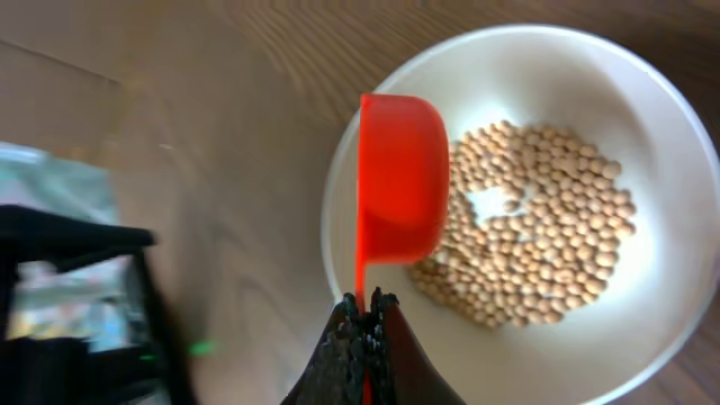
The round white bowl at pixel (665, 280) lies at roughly 13.8 centimetres from the camera.
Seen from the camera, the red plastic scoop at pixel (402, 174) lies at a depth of 10.3 centimetres.
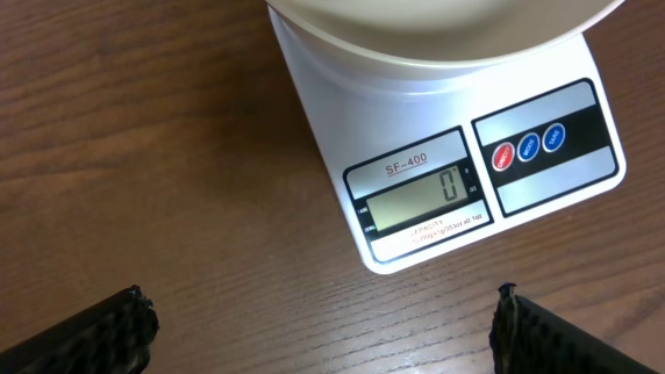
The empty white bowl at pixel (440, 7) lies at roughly 18.8 centimetres from the camera.
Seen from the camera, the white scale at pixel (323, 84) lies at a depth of 19.9 centimetres.
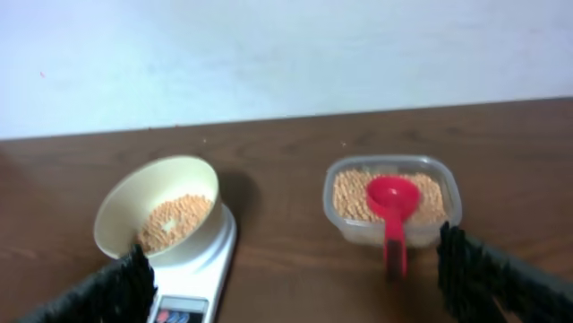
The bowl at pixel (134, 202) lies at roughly 42.9 centimetres from the camera.
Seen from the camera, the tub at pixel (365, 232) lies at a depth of 34.5 centimetres.
